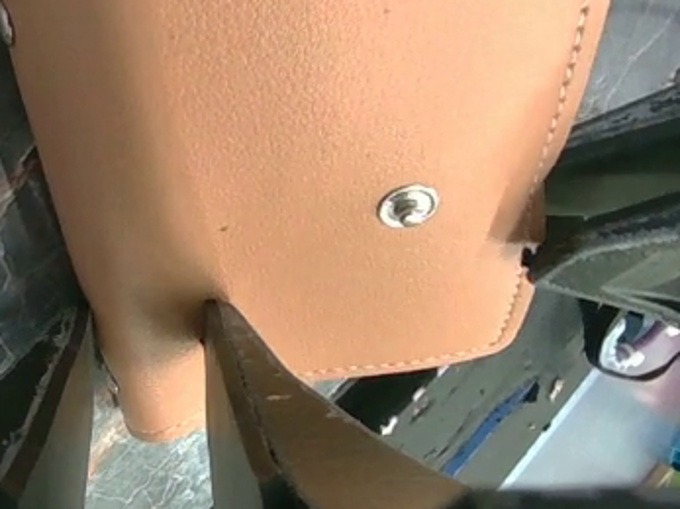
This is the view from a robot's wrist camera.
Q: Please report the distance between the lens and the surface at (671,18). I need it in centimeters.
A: 36.0 centimetres
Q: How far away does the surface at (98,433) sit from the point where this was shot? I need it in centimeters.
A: 16.3 centimetres
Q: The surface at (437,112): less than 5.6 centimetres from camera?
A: no
